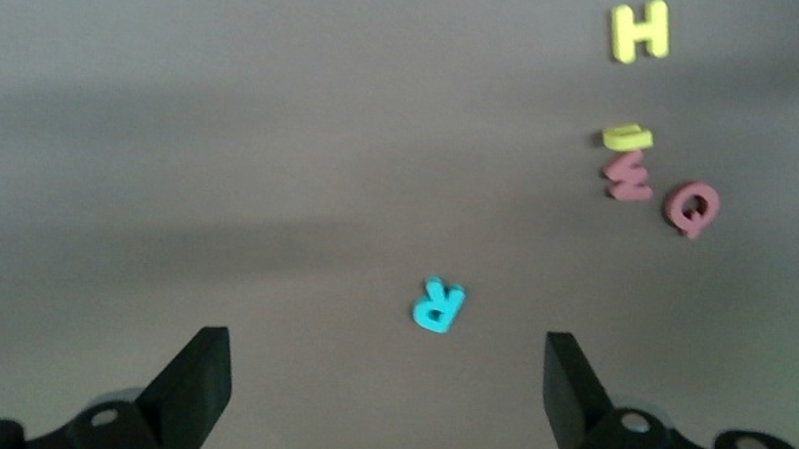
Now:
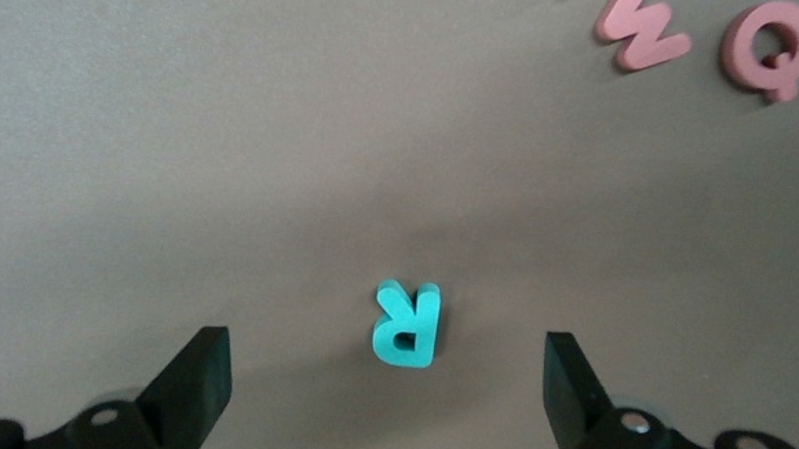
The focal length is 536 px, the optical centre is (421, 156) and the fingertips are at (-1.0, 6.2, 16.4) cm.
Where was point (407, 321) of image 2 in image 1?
[440, 304]
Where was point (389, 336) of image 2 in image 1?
[425, 310]
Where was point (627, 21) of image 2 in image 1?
[621, 171]
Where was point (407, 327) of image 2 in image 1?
[438, 307]
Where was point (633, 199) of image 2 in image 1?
[591, 266]
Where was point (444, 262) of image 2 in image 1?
[471, 274]
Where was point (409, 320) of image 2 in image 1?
[441, 303]
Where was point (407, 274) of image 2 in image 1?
[446, 275]
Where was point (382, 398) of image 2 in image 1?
[407, 344]
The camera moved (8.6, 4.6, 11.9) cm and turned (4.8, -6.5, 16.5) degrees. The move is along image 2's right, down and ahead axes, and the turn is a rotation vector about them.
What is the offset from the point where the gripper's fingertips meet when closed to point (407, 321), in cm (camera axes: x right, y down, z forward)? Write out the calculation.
In image 1: (440, 304)
Lens distortion: small
With the camera's turn undone = (440, 304) rotated by (-4.8, 6.5, -16.5) degrees = (552, 335)
Disparity in x = 552 − 407 = 145 px
Pixels from centre = 552 − 421 = 131 px
Depth = (focal length × move right − pixels from centre × move ahead) / disparity = (536 × 8.6 − 131 × 11.9) / 145 = (4609.6 − 1558.9) / 145 = 3050.7 / 145 = 21.0 cm
Right of the camera = (x − centre x) × depth / focal length = (407 − 421) × 21.0 / 536 = -0.5 cm
Down from the camera = (y − centre y) × depth / focal length = (321 − 156) × 21.0 / 536 = 6.5 cm
From the fingertips = (right, down, depth) − fingertips = (-0.5, 6.5, 21.0) − (-1.0, 6.2, 16.4) = (0.5, 0.3, 4.6) cm
Between the fingers? no
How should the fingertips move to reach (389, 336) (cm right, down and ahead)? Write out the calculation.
In image 1: (425, 310)
Lens distortion: small
With the camera's turn undone = (425, 310) rotated by (-4.8, 6.5, -16.5) degrees = (538, 345)
Disparity in x = 538 − 389 = 149 px
Pixels from centre = 538 − 421 = 117 px
Depth = (focal length × move right − pixels from centre × move ahead) / disparity = (536 × 8.6 − 117 × 11.9) / 149 = (4609.6 − 1392.3) / 149 = 3217.3 / 149 = 21.6 cm
Right of the camera = (x − centre x) × depth / focal length = (389 − 421) × 21.6 / 536 = -1.3 cm
Down from the camera = (y − centre y) × depth / focal length = (336 − 156) × 21.6 / 536 = 7.3 cm
From the fingertips = (right, down, depth) − fingertips = (-1.3, 7.3, 21.6) − (-1.0, 6.2, 16.4) = (-0.3, 1.1, 5.2) cm
Between the fingers? no
